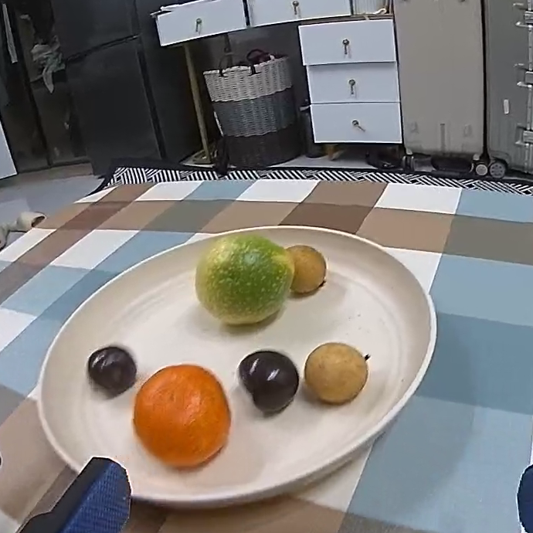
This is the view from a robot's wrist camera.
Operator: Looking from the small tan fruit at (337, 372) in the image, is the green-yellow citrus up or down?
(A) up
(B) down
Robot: A
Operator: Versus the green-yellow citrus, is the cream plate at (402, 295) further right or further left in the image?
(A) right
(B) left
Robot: A
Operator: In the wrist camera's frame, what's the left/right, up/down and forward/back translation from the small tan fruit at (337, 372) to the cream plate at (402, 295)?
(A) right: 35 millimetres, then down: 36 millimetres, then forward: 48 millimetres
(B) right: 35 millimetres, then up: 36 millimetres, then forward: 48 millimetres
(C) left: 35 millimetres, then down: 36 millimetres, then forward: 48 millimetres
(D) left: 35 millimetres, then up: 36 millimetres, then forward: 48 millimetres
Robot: B
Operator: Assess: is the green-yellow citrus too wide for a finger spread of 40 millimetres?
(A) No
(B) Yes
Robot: B
